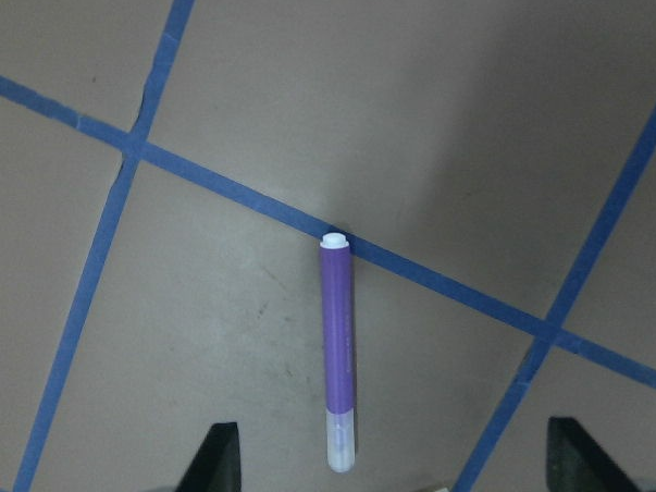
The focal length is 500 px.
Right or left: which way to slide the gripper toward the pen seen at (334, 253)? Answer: left
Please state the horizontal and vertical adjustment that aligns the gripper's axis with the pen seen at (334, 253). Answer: Left 2.2 cm, up 4.4 cm
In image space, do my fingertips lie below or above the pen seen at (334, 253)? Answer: Below
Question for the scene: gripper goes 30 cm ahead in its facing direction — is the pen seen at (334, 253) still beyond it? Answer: No
